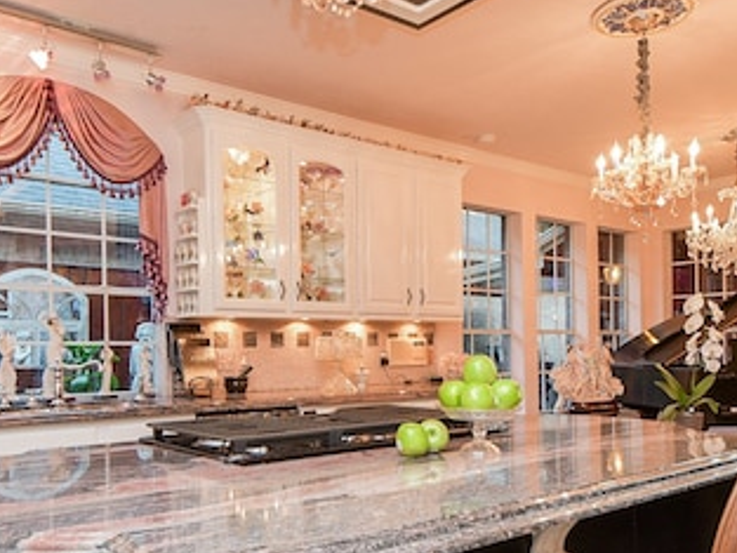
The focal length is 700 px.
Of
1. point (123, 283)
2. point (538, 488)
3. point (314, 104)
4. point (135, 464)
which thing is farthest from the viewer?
point (314, 104)

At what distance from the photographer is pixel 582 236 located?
720 centimetres

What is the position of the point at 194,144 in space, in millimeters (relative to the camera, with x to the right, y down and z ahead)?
(-1063, -778, 4231)

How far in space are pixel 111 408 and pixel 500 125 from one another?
142 inches

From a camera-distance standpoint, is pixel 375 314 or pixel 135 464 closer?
pixel 135 464

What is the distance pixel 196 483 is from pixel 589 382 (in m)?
1.63

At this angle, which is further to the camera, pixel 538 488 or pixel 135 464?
pixel 135 464

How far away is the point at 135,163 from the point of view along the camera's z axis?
4.03m

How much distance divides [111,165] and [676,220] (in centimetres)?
601

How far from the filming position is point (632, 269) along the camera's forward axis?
781cm

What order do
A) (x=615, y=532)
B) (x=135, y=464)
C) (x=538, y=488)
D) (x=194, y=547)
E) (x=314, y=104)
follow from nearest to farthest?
(x=194, y=547)
(x=538, y=488)
(x=135, y=464)
(x=615, y=532)
(x=314, y=104)

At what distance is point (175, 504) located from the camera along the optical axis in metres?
1.13

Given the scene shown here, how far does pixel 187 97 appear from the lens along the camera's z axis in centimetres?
436

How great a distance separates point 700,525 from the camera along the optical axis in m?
2.08

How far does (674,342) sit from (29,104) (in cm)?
446

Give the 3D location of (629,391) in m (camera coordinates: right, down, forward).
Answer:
(1.75, 0.81, 4.86)

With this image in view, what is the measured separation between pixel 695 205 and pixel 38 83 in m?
6.28

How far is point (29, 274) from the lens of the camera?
377 cm

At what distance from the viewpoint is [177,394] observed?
405 centimetres

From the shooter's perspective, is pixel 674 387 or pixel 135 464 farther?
pixel 674 387

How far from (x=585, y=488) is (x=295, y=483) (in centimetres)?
53

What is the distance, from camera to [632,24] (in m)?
3.82

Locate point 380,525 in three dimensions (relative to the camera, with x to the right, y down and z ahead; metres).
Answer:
(0.02, 0.36, 0.98)
